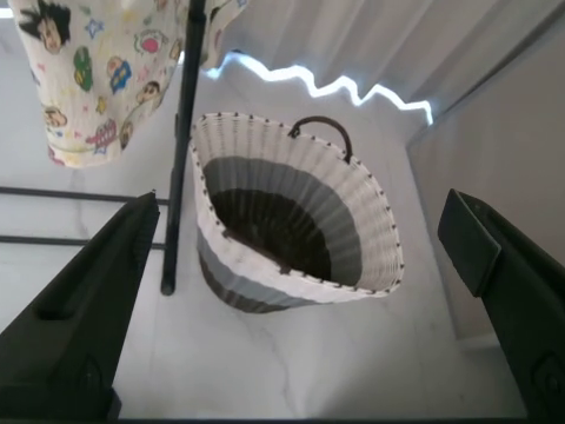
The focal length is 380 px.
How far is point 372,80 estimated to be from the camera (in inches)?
59.35

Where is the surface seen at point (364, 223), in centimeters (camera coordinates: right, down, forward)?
(19.3, 2.6, 91.6)

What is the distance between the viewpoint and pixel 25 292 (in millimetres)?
926

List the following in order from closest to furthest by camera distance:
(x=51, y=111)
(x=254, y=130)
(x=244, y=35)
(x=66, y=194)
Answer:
(x=51, y=111), (x=254, y=130), (x=66, y=194), (x=244, y=35)

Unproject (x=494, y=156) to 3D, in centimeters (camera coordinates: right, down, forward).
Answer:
(69.3, -18.4, 125.6)

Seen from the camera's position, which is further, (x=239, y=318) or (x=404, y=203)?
(x=404, y=203)

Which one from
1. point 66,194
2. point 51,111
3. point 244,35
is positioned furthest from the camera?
point 244,35

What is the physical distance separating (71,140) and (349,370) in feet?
3.224

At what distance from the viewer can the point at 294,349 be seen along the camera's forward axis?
1098mm

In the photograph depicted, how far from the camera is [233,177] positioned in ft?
3.326

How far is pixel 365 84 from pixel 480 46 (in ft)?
1.373

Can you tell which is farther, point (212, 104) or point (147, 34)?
point (212, 104)

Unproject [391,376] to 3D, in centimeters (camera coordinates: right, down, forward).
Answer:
(33.2, 50.3, 117.1)

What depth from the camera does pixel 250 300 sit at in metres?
0.969

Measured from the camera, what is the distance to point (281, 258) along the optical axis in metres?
1.134

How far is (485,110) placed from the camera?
1.310 meters

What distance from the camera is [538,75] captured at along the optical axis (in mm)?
1152

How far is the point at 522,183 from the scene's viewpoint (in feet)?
3.813

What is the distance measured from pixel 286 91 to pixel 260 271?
93.2 cm

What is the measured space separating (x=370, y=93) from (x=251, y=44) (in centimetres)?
54.0

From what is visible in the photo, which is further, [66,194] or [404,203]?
[404,203]

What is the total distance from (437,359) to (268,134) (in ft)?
3.051

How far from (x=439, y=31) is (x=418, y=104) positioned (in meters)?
0.373
